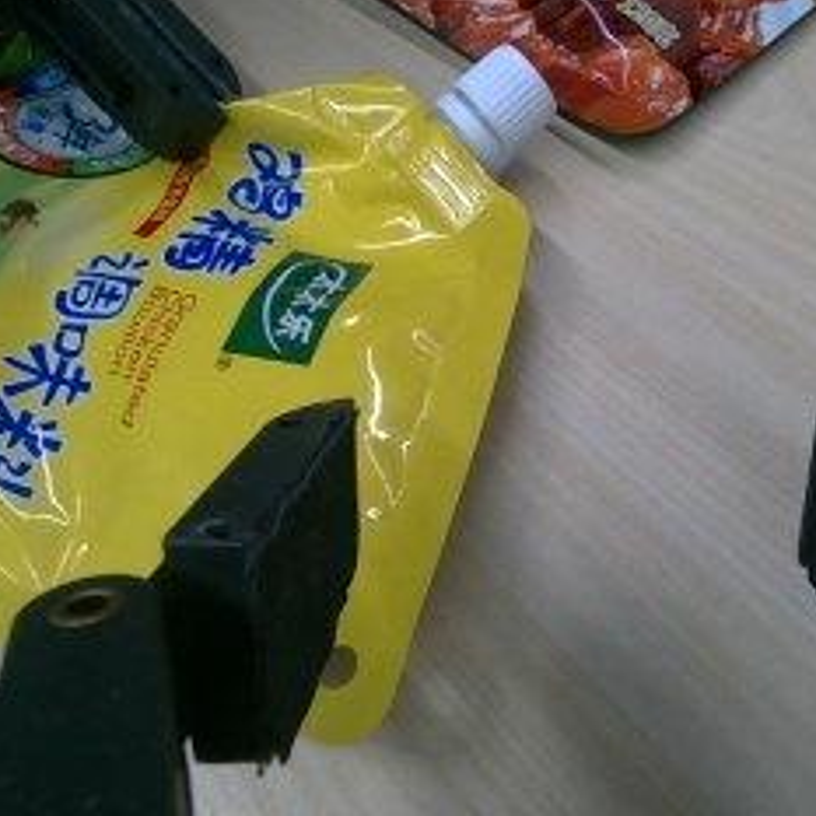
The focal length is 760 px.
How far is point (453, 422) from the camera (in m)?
0.14
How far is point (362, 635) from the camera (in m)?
0.10
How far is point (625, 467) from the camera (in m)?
0.15
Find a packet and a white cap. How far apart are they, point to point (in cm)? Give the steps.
Packet: at (61, 302), depth ~ 16.0 cm
White cap: at (495, 106), depth ~ 16.6 cm
Offset in the image plane ~ 10.1 cm
Depth offset = 16.6 - 16.0 = 0.6 cm
Total distance = sqrt(offset in the image plane**2 + depth offset**2) = sqrt(10.1**2 + 0.6**2) = 10.1 cm
